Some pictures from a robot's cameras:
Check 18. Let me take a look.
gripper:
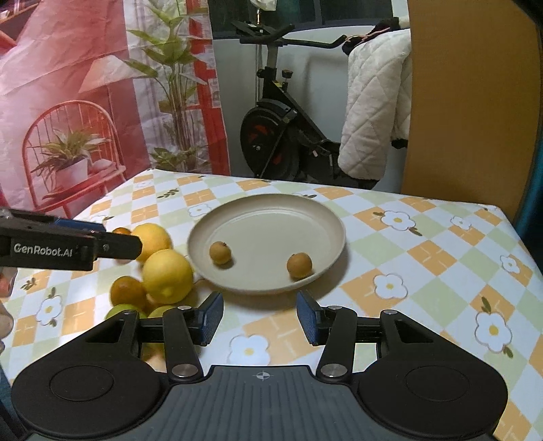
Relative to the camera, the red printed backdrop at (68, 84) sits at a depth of 0.591 meters.
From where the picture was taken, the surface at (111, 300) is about 0.233 meters away.
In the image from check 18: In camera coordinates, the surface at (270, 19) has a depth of 1.225 meters.
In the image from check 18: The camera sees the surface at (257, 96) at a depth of 1.465 meters.
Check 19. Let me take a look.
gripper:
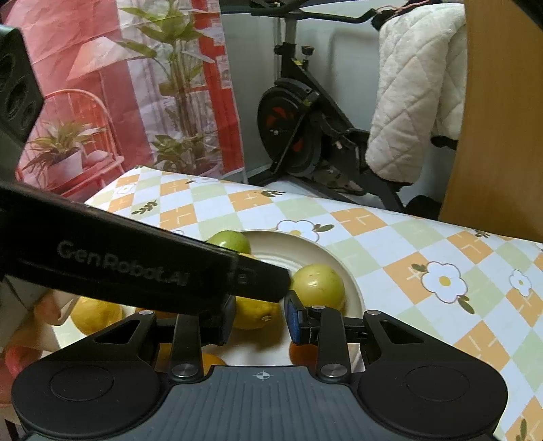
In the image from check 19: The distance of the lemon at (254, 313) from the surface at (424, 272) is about 0.184 meters.
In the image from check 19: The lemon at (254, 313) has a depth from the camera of 0.165 meters.
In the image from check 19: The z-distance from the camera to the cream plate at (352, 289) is 0.194 meters.
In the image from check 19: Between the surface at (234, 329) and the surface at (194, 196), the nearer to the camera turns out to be the surface at (234, 329).
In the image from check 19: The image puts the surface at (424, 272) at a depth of 0.222 meters.
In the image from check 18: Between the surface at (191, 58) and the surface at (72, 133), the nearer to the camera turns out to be the surface at (72, 133).
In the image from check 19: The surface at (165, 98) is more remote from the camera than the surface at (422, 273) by 0.570 meters.
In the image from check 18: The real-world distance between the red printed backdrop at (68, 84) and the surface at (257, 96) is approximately 1.162 meters.
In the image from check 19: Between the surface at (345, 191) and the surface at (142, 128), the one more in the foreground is the surface at (142, 128).
